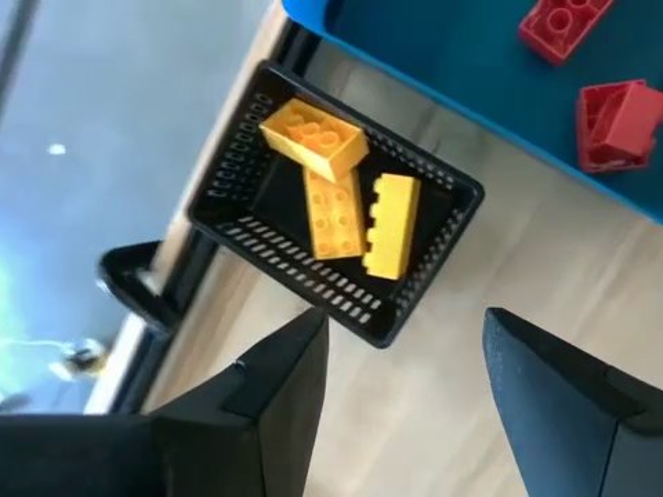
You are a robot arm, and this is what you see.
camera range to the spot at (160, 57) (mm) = 1339
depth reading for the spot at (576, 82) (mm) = 263
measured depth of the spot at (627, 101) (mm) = 212
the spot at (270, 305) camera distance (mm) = 344
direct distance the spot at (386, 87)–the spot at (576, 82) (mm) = 121
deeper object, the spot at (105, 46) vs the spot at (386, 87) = spot at (105, 46)
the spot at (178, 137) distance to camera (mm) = 1345
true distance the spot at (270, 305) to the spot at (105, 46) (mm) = 1380
